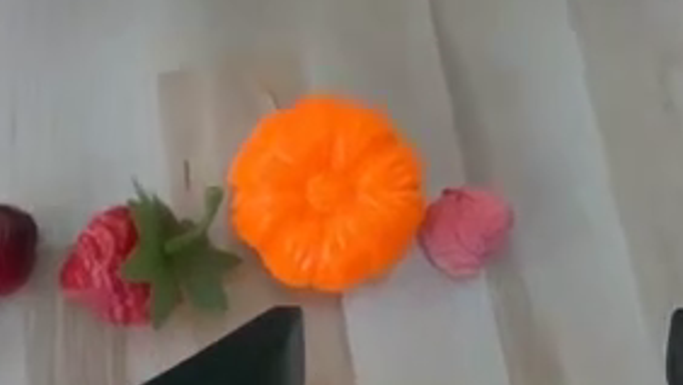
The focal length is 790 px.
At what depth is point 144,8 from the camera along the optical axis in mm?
247

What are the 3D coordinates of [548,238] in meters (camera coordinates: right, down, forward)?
(0.064, 0.014, 0.237)

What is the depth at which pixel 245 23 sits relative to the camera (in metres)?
0.248

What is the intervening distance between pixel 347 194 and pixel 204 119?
6.3 centimetres

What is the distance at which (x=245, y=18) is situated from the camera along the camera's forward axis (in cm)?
24.8

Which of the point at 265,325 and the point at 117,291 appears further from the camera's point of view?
the point at 117,291

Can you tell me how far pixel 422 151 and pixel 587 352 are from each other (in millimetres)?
79

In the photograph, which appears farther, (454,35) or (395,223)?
(454,35)

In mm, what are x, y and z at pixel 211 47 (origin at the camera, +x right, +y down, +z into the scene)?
(-39, -44, 245)

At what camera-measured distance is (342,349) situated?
0.226 meters

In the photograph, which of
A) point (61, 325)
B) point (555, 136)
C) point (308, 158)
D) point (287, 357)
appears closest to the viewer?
point (287, 357)

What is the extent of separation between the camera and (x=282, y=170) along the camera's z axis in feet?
0.657

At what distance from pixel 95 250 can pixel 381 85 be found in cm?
9.8

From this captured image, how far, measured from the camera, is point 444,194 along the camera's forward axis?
0.222 metres

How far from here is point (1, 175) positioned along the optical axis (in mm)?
232

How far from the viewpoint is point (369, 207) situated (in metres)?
0.199

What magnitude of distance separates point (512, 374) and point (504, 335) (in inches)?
0.45

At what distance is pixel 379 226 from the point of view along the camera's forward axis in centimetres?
20.0

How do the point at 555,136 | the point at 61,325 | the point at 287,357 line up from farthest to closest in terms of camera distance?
1. the point at 555,136
2. the point at 61,325
3. the point at 287,357

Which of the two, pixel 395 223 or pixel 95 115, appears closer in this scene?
pixel 395 223

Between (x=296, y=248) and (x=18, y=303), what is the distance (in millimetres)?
83

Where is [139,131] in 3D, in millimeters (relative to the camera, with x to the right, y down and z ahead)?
(-59, -18, 238)

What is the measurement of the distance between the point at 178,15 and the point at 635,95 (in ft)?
0.486
